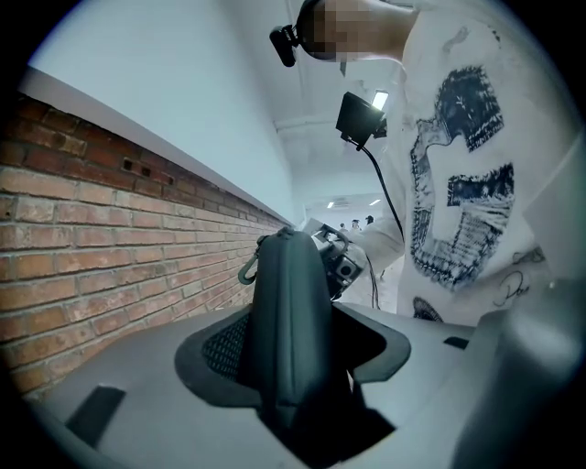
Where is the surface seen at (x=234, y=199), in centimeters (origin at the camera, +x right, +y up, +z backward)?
(-42.7, 28.7, -97.4)

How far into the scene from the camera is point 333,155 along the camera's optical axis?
2.58 metres

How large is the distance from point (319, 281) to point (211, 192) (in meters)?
0.83

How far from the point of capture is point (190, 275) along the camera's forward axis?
1.747ft

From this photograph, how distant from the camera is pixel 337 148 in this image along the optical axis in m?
2.38

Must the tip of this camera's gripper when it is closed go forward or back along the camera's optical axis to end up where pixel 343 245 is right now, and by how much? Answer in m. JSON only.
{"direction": "forward", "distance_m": 0.134}

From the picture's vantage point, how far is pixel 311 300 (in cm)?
8.9

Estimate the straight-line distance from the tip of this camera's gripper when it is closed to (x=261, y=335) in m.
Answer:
0.04

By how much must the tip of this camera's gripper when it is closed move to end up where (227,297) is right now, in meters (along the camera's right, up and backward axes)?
(-0.408, -0.318, -0.669)

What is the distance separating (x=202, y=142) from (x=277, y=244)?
0.64 meters

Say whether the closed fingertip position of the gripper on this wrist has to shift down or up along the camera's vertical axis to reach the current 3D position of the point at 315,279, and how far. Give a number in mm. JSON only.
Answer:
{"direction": "up", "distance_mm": 22}

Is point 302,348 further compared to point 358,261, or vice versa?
point 358,261

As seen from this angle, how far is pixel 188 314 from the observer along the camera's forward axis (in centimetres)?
47.2

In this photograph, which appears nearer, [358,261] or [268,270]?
[268,270]

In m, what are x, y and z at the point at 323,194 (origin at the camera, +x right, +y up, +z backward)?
(0.723, 0.981, -3.046)

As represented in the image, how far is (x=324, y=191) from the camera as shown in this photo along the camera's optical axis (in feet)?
10.05

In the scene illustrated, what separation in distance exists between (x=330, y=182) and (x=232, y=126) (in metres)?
2.81

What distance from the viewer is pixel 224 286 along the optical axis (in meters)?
0.77

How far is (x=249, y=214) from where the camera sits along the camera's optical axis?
1.21 metres

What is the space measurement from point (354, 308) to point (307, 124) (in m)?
2.50

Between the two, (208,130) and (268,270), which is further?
(208,130)

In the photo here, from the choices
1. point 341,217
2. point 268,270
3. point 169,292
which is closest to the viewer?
point 268,270

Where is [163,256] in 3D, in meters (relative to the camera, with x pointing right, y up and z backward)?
(-0.482, -0.073, -0.408)

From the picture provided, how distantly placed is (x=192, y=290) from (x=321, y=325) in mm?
674

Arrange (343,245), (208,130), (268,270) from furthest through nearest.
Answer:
(208,130), (343,245), (268,270)

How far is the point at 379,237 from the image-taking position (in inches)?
11.17

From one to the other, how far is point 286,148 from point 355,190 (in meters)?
1.82
